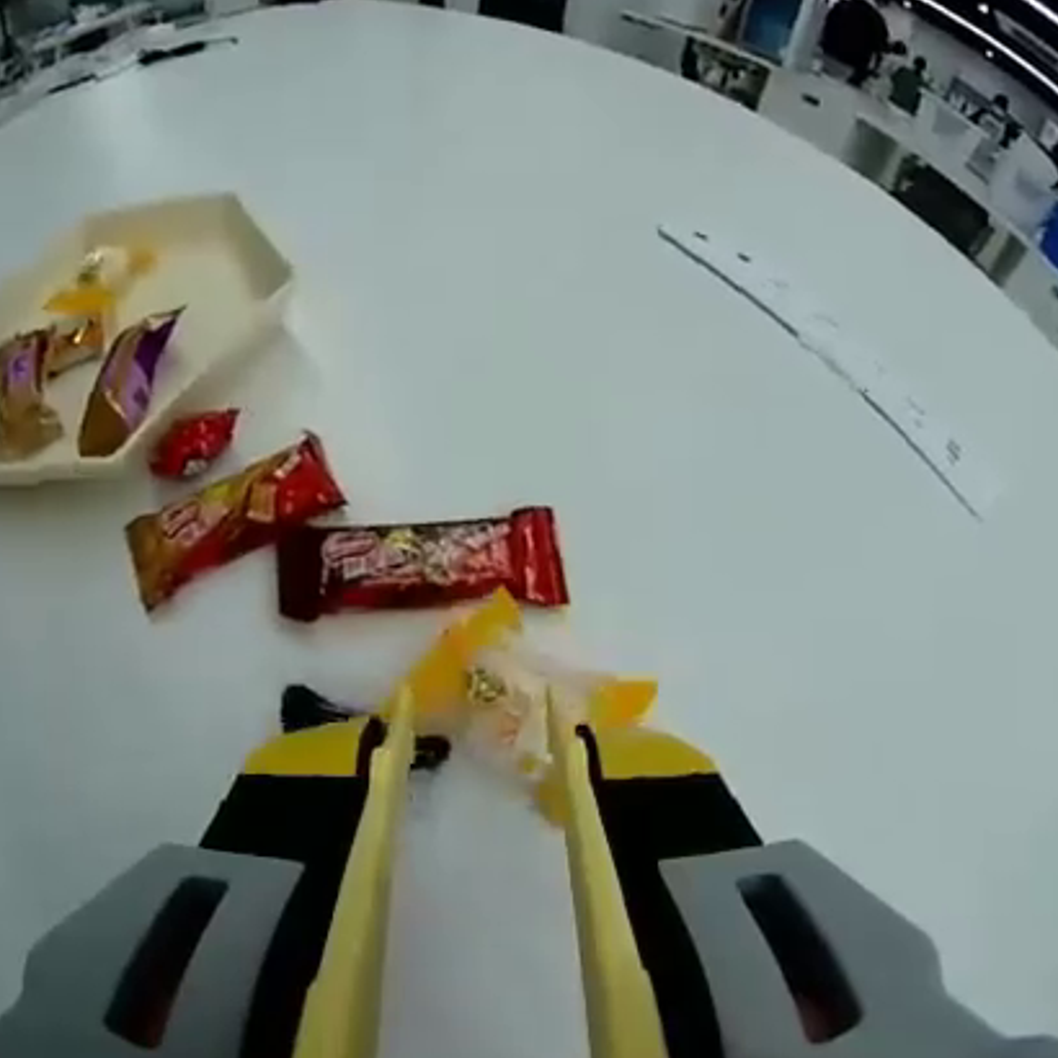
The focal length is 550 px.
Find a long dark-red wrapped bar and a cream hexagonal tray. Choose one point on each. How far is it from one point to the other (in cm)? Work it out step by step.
Long dark-red wrapped bar: at (421, 561), depth ≈ 17.5 cm
Cream hexagonal tray: at (249, 249), depth ≈ 25.1 cm
Difference across the image ≈ 18.3 cm
Depth difference = 25.1 − 17.5 = 7.6 cm
Distance = √(difference across the image² + depth difference²) = √(18.3² + 7.6²) = 19.8 cm
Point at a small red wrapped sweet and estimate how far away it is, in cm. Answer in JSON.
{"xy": [194, 445], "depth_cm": 18.8}
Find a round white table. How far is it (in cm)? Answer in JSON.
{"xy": [752, 553], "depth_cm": 20.4}
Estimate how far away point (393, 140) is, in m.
0.39
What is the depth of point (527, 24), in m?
1.87
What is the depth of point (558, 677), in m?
0.17
